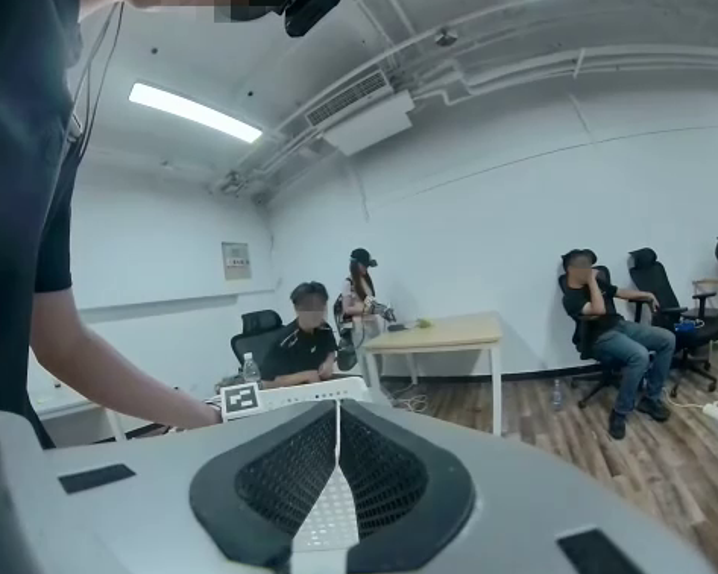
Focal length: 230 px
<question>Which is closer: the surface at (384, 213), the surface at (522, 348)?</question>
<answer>the surface at (522, 348)</answer>
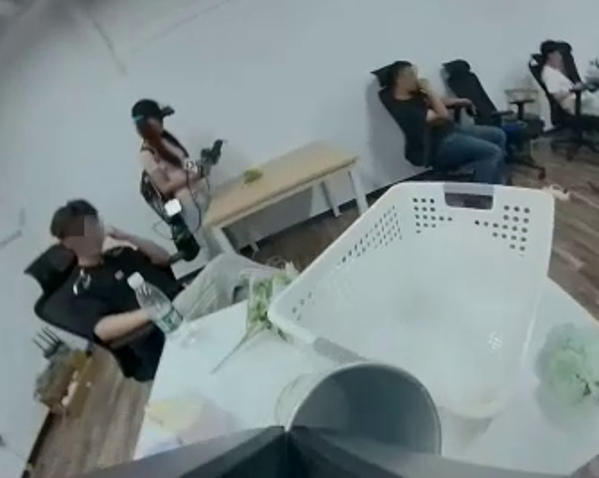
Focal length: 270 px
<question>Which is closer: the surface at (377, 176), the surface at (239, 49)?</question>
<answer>the surface at (239, 49)</answer>
